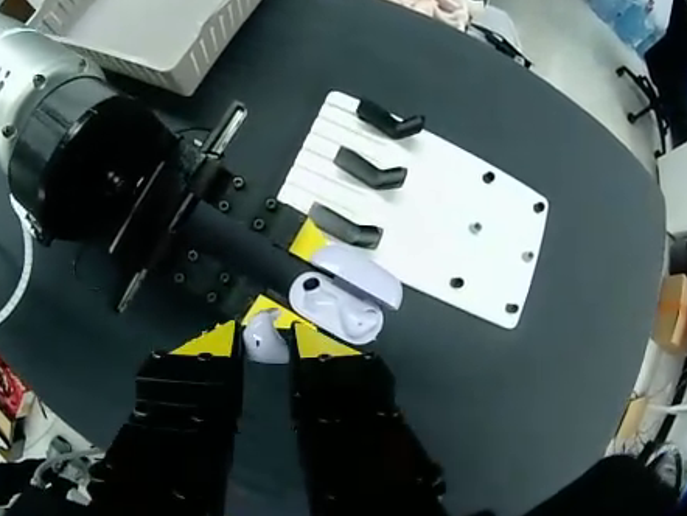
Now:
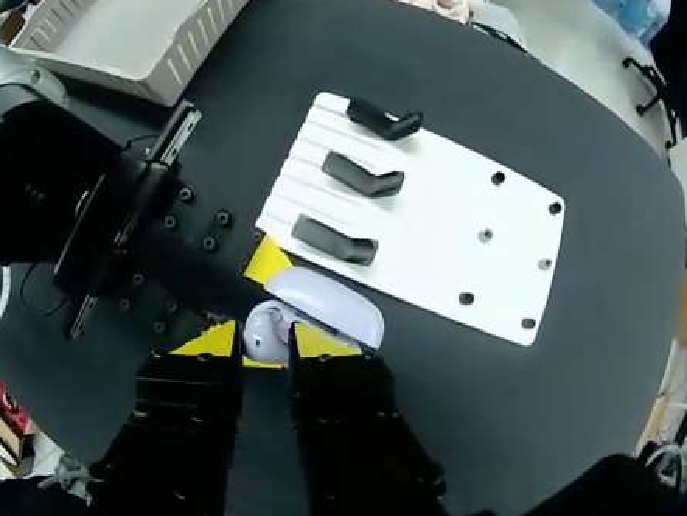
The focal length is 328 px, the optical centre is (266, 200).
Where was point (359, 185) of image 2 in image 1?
[366, 178]
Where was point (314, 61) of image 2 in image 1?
[325, 59]
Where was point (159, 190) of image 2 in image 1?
[214, 178]
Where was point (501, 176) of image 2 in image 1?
[491, 175]
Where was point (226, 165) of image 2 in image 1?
[243, 154]
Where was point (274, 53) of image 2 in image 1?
[288, 51]
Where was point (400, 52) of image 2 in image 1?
[405, 56]
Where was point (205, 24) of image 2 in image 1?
[225, 20]
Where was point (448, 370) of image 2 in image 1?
[440, 347]
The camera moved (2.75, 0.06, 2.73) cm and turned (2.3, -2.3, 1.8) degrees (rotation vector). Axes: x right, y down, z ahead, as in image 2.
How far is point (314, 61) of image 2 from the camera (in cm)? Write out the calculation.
Same point in image 1: (325, 59)
Lens distortion: too large to triangulate
Estimated depth: about 34.1 cm
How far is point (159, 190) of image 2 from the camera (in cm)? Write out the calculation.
Same point in image 1: (214, 178)
Lens distortion: small
Corrected for the turn = (214, 178) rotated by (-2.3, 2.3, -1.8) degrees = (227, 193)
Shift in x = 227 - 159 = 68 px
Pixels from centre = 227 - 266 = -39 px
Depth = (focal length * move right - pixels from centre * move ahead) / shift = (328 * 2.75 - (-39) * 2.73) / 68 = (902 - (-106.47)) / 68 = 1008.47 / 68 = 14.8 cm
